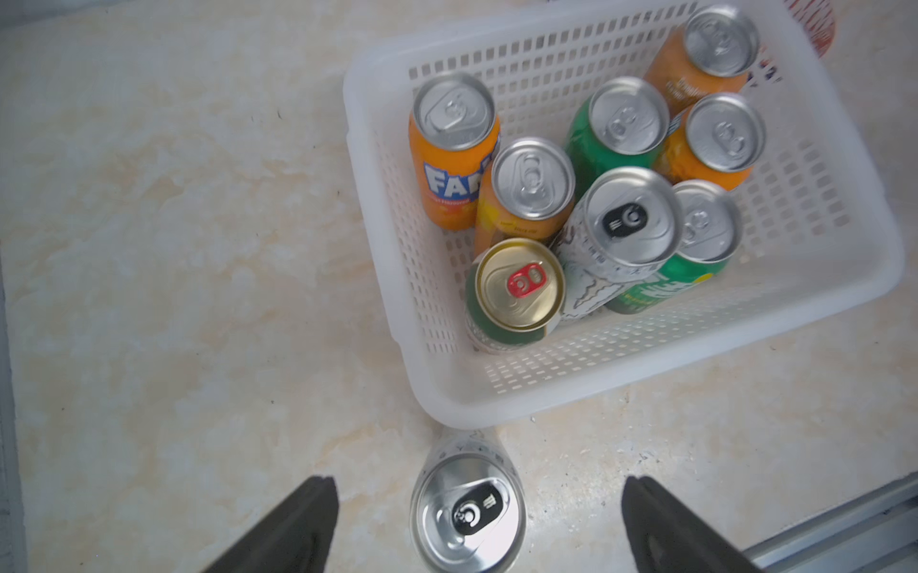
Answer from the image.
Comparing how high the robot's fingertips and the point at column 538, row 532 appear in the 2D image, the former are higher.
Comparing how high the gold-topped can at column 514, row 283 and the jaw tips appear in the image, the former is higher.
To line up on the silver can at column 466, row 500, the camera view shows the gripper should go down.
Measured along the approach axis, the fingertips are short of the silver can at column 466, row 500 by 3.0 centimeters.
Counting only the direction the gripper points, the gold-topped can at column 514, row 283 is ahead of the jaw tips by 11.1 centimeters.
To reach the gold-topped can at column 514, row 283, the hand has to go right.
